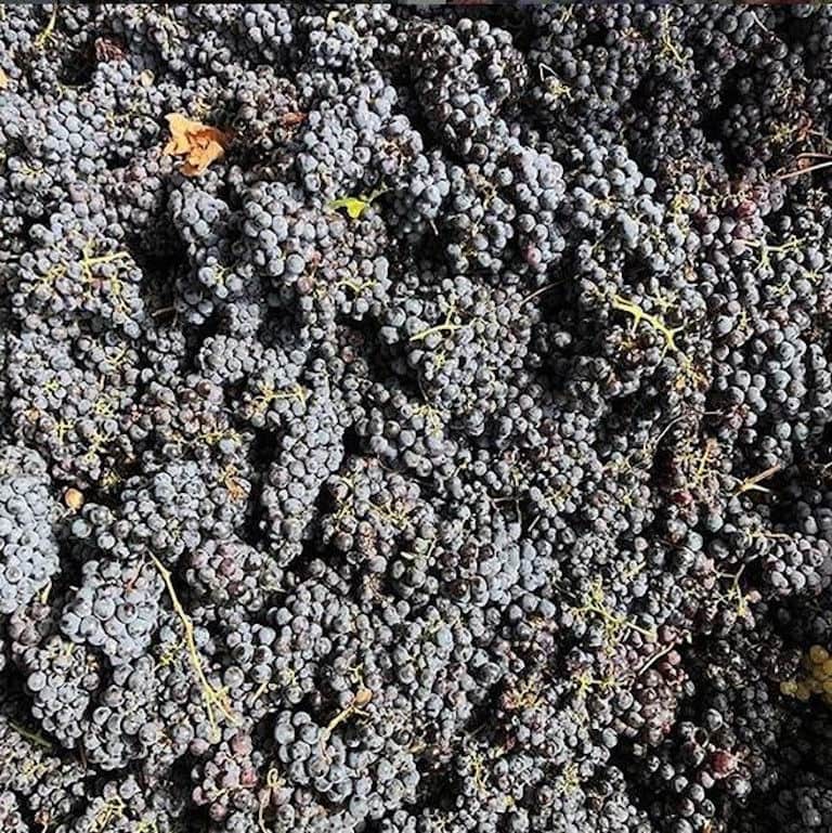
Distance from the leaf fragment at (195, 143) to the spot at pixel (44, 636)? Give it in metres. roughly 0.362 m
the twig at (194, 654) further than 1.5 m from cam
Answer yes or no. no
What's the range from the camera to the leaf fragment at (195, 143)? Give it in metres. roughly 1.121 m
Work out how far the twig at (194, 654) is from the spot at pixel (654, 59). Give it in metres. roughly 0.524 m
how far away is the spot at pixel (654, 59) from the camera in this shot
Give it in metres. roughly 1.095 m
